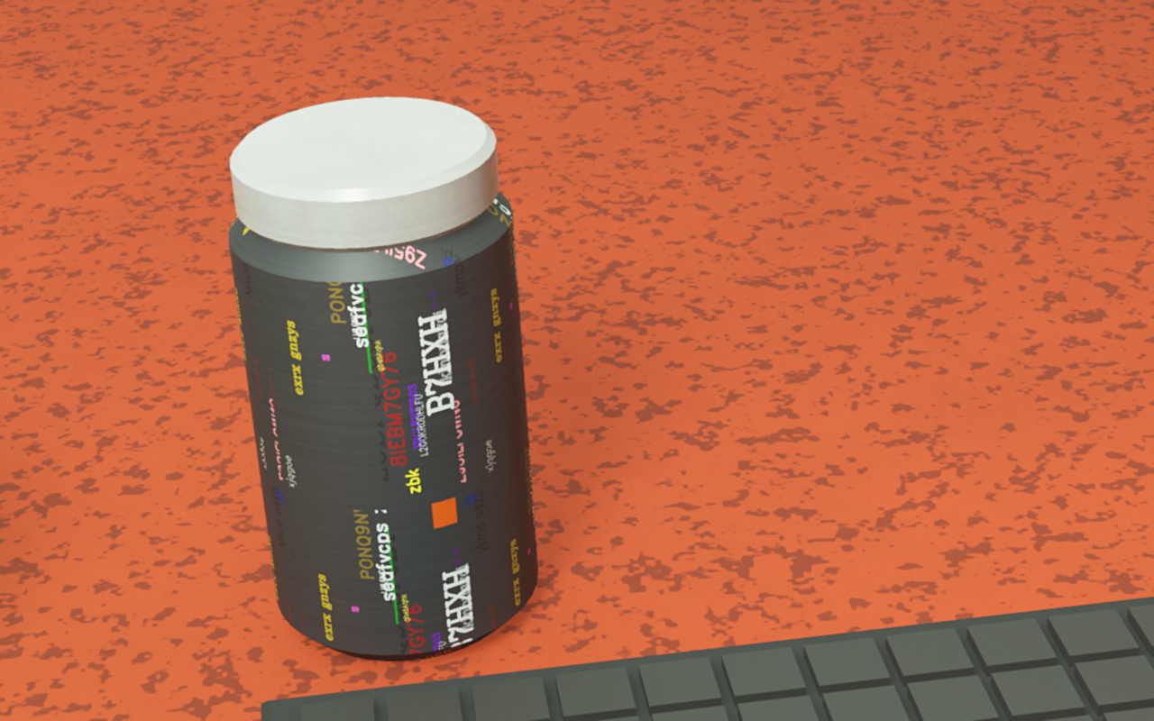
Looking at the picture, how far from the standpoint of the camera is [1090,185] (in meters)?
0.78

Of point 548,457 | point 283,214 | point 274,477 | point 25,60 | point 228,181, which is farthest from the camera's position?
point 25,60

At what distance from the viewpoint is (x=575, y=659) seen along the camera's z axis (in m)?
0.54

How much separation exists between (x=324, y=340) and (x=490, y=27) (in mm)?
490

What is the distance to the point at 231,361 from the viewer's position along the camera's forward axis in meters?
0.69

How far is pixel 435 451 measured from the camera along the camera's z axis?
1.682 ft

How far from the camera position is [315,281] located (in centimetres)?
49.2

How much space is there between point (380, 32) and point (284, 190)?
1.613 feet

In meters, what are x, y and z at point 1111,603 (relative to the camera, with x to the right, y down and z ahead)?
(0.125, 0.057, 0.524)

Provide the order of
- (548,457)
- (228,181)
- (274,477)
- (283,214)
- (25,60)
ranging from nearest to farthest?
1. (283,214)
2. (274,477)
3. (548,457)
4. (228,181)
5. (25,60)

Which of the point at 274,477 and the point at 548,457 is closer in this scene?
the point at 274,477

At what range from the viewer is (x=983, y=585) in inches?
22.01

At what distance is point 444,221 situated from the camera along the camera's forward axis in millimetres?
494

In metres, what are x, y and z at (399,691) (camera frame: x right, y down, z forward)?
(-0.040, 0.075, 0.507)

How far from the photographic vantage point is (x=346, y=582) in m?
0.53

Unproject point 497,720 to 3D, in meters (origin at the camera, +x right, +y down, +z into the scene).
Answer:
(-0.017, 0.079, 0.491)

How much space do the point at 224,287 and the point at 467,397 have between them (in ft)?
0.82

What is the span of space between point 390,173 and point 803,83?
42.0 centimetres

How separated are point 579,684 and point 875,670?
66 millimetres

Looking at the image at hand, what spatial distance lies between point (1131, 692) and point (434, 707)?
15.2cm

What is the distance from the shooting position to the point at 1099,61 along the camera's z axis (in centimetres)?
89.0
